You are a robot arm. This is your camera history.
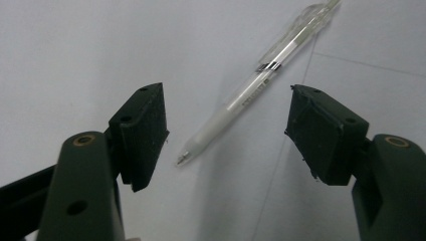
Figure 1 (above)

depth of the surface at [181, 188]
approx. 15.5 cm
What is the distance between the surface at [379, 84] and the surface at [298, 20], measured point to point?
approx. 6.3 cm
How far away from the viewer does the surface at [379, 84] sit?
approx. 13.0 cm
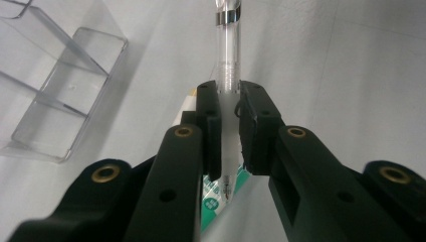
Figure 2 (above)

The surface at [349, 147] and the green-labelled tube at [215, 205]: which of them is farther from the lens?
the surface at [349, 147]
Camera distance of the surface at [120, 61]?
approx. 20.4 cm
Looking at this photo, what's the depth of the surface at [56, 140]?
approx. 18.4 cm
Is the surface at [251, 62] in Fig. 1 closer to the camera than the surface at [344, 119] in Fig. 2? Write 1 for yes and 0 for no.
1
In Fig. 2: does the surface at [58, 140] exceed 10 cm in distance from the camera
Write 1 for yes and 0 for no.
1
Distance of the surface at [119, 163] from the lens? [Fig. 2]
approx. 6.9 cm
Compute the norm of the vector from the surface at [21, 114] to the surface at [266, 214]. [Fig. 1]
approx. 21.7 cm
